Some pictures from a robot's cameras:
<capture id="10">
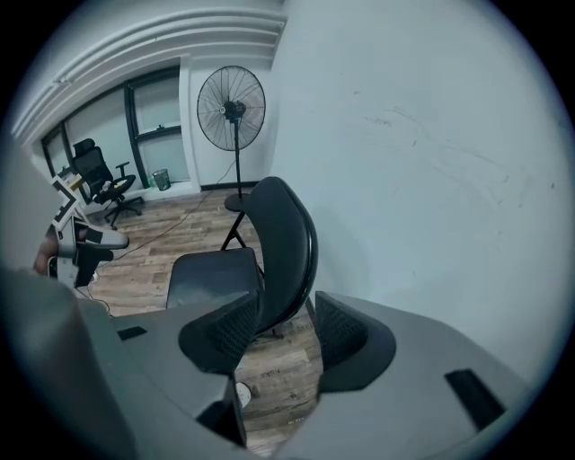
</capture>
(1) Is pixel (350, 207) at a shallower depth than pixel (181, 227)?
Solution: Yes.
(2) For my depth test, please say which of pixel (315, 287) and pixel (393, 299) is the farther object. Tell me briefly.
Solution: I'd go with pixel (315, 287).
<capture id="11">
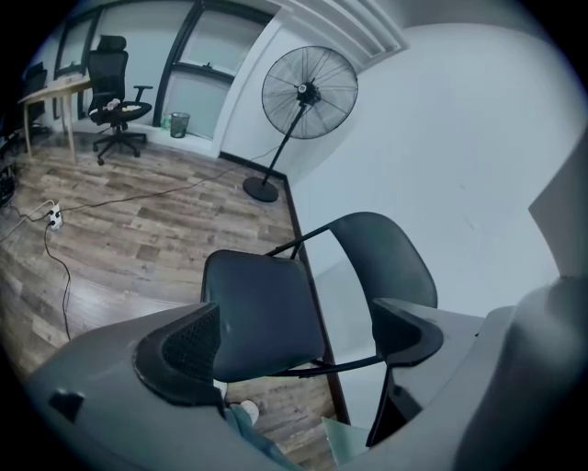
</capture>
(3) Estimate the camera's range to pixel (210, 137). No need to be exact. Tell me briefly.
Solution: Maybe 138 cm.
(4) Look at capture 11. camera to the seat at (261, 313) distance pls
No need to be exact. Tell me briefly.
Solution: Roughly 38 cm from the viewpoint.
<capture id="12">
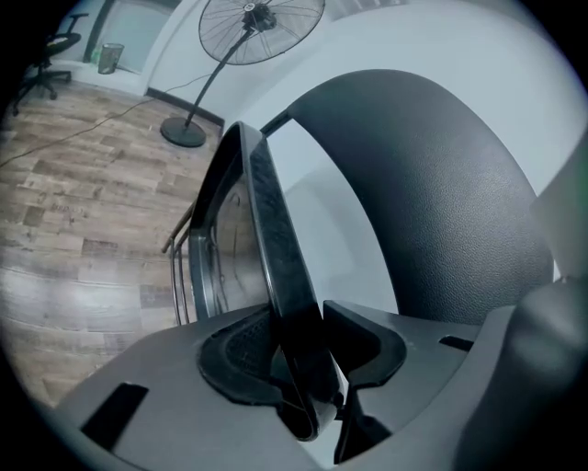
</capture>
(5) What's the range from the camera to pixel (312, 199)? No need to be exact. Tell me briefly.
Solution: That's 36 cm.
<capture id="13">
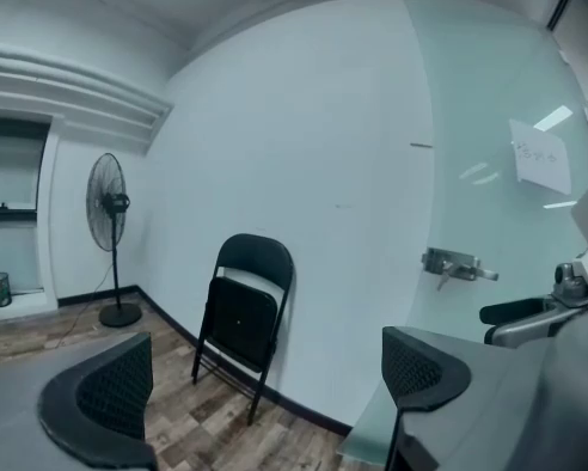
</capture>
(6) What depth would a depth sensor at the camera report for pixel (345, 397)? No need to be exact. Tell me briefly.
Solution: It's roughly 68 cm from the lens.
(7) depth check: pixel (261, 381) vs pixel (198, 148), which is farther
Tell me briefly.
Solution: The farther one is pixel (198, 148).
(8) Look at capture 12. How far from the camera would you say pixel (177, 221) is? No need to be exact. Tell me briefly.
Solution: Approximately 63 cm.
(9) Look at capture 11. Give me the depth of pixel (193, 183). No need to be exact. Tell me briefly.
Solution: Looks like 102 cm.
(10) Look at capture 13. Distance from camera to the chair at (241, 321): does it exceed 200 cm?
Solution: No.
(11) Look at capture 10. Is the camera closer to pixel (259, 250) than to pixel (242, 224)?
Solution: Yes.
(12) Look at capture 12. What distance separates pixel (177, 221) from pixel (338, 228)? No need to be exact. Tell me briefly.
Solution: They're about 82 cm apart.
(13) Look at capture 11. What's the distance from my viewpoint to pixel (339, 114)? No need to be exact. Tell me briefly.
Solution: Maybe 88 cm.
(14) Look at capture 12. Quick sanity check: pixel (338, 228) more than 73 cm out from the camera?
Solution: No.
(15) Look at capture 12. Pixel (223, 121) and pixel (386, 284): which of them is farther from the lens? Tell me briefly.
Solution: The farther one is pixel (223, 121).
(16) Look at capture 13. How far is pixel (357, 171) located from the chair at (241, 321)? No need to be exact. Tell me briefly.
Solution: Roughly 85 cm.
